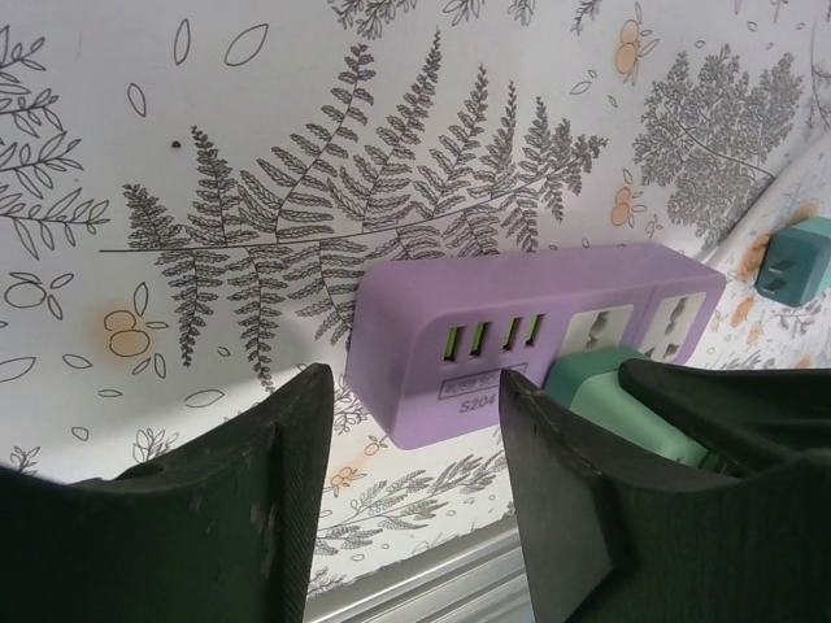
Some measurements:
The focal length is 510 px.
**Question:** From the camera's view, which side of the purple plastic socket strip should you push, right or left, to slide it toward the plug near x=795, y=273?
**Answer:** Left

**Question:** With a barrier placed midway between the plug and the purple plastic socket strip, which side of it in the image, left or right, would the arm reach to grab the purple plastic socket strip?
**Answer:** Left

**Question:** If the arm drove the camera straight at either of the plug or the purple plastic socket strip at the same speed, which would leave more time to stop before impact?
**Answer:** The plug

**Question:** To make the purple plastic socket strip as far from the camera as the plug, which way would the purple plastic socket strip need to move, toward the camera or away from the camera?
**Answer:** Away from the camera

